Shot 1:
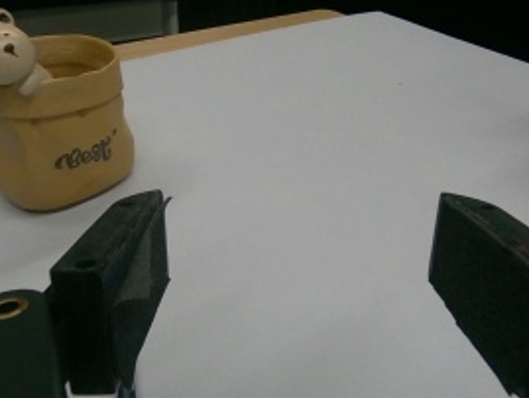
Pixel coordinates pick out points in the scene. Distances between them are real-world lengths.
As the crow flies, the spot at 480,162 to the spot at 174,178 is 234 millimetres.
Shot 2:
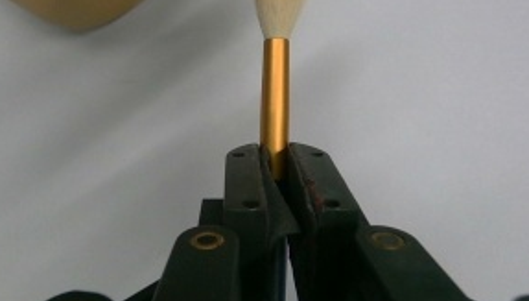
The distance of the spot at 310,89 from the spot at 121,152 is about 73 millimetres.
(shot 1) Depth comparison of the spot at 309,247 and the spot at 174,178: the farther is the spot at 174,178.
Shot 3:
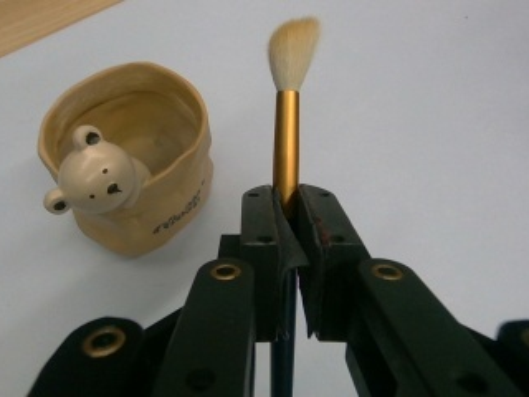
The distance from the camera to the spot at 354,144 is 270 millimetres.
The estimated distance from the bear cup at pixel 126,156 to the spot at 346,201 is 160 millimetres.
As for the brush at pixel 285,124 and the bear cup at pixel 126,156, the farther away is the bear cup.
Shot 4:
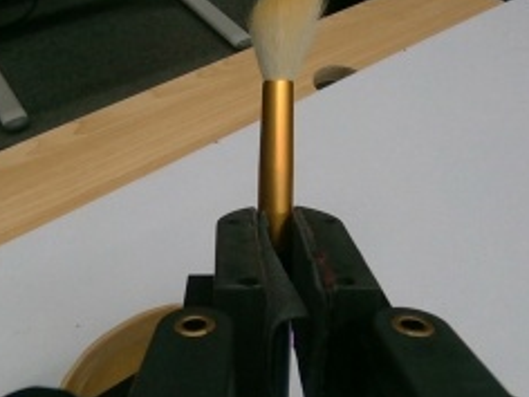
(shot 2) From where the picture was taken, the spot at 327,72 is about 151 millimetres away.
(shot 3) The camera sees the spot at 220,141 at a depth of 257 millimetres.
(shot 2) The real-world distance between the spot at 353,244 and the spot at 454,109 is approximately 101 millimetres.
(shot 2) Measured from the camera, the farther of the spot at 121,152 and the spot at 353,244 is the spot at 121,152.
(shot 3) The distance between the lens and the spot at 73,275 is 208 millimetres.
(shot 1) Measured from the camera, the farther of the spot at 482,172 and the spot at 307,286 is the spot at 482,172.
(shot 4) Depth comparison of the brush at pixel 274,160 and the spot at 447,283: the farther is the spot at 447,283.
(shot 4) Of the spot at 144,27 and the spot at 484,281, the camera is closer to the spot at 484,281.
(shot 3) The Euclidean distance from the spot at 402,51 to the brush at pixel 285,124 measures 248 millimetres.
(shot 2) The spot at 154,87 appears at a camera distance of 143 millimetres.
